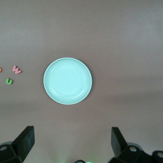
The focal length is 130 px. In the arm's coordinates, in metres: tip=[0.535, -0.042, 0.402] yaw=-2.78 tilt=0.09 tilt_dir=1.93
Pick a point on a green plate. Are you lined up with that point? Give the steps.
Green plate: pixel (68, 81)
Spot straight below the gripper: (79, 76)
Gap right in the picture ≈ -0.047 m
Gap up in the picture ≈ -0.017 m
Picture right, in the arm's axes = (cos(yaw), sin(yaw)) = (cos(-2.78), sin(-2.78)) = (-0.935, -0.354)
Picture up, in the arm's axes = (-sin(yaw), cos(yaw)) = (0.354, -0.935)
Move = gap right × picture right + gap up × picture up = -0.047 × (-0.935, -0.354) + (-0.017) × (0.354, -0.935) = (0.038, 0.033) m
Target = tip + move = (0.535, -0.042) + (0.038, 0.033) = (0.573, -0.009) m
Distance to move = √(0.038² + 0.033²) = 0.050 m
Lined up (within 0.02 m)? 0.050 ≥ 0.02, so no
